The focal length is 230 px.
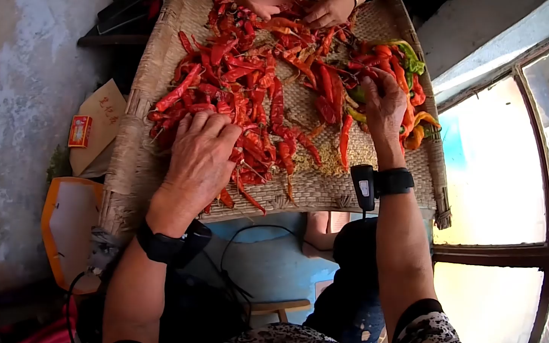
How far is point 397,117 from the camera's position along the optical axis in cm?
29.9

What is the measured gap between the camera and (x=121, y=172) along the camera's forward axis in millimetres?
255

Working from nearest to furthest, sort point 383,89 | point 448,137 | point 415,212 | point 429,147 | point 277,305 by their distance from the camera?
point 415,212, point 383,89, point 429,147, point 277,305, point 448,137

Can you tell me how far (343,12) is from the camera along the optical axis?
404 mm

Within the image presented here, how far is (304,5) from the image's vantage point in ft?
1.51

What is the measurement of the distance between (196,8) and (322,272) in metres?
0.86

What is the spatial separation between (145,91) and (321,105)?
0.30 meters

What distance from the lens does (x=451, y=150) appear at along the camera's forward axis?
0.81m

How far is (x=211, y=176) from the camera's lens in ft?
0.82

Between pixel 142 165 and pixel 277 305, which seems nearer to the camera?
pixel 142 165

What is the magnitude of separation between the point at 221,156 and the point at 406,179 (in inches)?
9.66

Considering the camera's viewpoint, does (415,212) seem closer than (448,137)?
Yes

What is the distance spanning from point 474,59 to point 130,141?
3.095 feet

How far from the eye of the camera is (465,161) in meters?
0.72

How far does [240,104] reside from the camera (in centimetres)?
33.6

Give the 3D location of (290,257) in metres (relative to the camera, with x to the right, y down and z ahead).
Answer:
(0.052, 0.289, 0.747)

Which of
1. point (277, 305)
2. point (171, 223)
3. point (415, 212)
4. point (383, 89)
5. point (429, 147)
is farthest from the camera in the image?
point (277, 305)

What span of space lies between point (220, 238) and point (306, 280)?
33.3cm

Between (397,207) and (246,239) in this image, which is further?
(246,239)

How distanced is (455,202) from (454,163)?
0.567 feet

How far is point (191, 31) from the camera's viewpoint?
1.247 ft

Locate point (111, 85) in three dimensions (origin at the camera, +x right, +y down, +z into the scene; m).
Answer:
(-0.499, -0.261, 0.542)

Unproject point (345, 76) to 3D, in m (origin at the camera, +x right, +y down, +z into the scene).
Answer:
(0.142, -0.195, 0.430)
